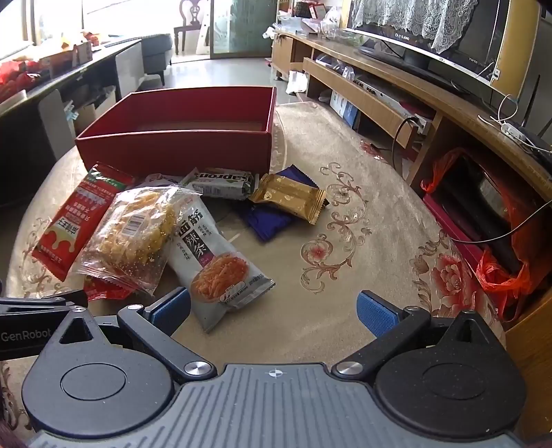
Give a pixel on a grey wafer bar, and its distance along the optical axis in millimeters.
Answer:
[220,182], 260 millimeters

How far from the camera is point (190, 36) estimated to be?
2.41 meters

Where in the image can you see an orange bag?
(496, 272)

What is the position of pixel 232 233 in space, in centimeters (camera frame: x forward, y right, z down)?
(26.0, -4.4, 0.0)

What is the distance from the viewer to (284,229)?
0.27 m

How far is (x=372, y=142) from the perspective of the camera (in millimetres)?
726

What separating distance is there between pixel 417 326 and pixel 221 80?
184.3cm

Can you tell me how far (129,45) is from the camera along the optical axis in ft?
2.86

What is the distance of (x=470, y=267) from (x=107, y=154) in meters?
0.48

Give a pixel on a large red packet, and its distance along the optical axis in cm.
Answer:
(77,217), 20.0 cm

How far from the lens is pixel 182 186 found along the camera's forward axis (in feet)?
0.85

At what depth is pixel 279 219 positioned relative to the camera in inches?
10.46

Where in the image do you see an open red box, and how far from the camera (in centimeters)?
[172,151], 27.7 centimeters

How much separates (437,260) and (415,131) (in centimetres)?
30.2

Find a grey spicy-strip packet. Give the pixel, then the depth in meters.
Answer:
(216, 258), 0.208 meters

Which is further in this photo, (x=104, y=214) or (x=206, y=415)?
(x=104, y=214)

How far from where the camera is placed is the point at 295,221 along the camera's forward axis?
27.5 cm

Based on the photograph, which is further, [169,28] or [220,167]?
[169,28]

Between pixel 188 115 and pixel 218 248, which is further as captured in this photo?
pixel 188 115

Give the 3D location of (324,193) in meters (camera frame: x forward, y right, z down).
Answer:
(0.282, 0.054, -0.044)

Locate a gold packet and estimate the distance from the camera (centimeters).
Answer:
[290,197], 26.7 centimeters

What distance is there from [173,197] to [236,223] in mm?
75

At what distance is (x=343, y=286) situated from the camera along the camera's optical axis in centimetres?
22.9
